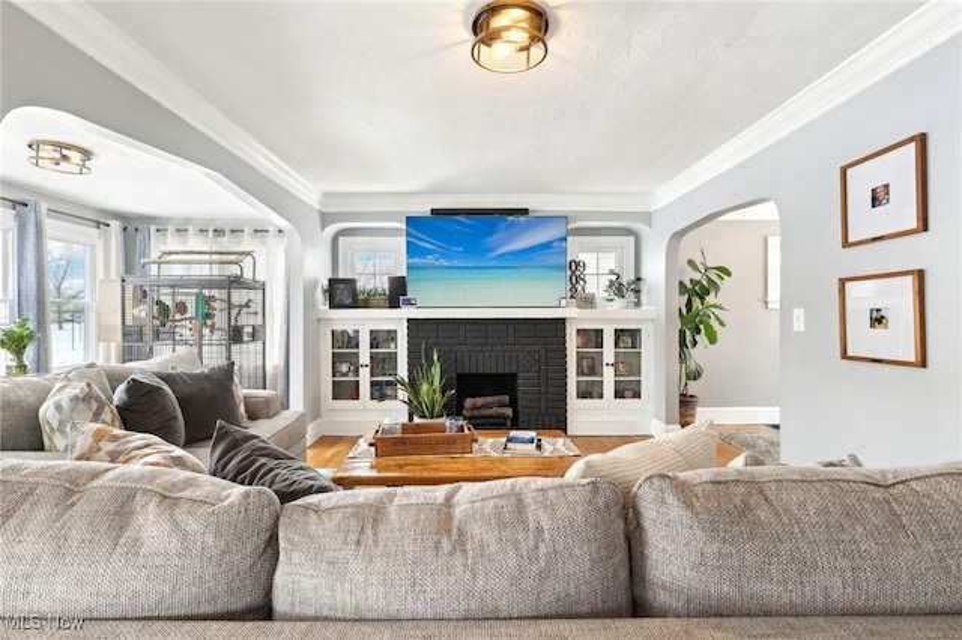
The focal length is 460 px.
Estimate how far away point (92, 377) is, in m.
2.293
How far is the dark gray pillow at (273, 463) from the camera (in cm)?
105.1
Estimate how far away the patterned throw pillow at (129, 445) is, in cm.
122.9
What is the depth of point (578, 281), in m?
4.844
